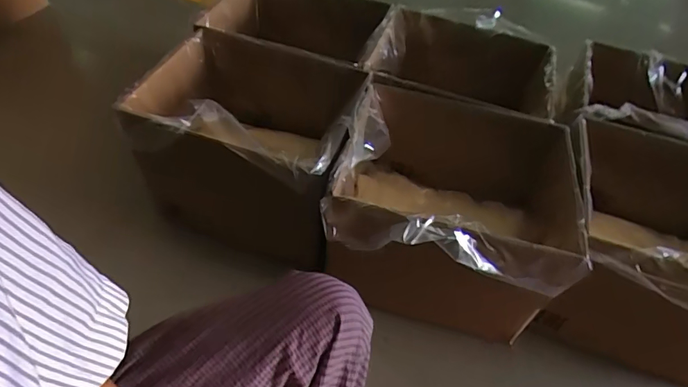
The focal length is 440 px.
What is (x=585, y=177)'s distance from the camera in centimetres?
73.0

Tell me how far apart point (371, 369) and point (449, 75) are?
2.424ft

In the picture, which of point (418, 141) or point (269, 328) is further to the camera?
point (418, 141)

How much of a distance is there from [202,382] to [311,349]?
95mm

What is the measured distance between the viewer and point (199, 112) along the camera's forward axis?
74.8 centimetres

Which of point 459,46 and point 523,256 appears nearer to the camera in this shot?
point 523,256

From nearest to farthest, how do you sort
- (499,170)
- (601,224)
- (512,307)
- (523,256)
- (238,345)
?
(238,345) → (523,256) → (512,307) → (601,224) → (499,170)

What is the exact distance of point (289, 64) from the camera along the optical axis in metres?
0.950

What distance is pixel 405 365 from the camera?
879 mm

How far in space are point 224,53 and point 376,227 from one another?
56.4 centimetres

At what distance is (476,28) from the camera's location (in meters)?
1.013

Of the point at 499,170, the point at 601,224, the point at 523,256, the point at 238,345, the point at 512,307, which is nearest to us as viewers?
the point at 238,345

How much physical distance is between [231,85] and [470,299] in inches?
28.17

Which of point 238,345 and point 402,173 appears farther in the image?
point 402,173

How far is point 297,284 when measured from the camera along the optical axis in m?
0.428

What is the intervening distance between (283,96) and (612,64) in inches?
31.39

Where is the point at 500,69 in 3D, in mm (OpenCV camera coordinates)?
(393, -311, 1110)

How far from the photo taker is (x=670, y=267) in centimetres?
63.8

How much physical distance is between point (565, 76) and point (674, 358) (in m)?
0.645

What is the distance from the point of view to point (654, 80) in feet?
3.261

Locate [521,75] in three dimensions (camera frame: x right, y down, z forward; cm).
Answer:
(44.6, -29.6, 110.6)

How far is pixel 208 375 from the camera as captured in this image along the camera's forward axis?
372mm

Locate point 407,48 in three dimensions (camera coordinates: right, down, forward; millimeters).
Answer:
(152, -347, 1058)
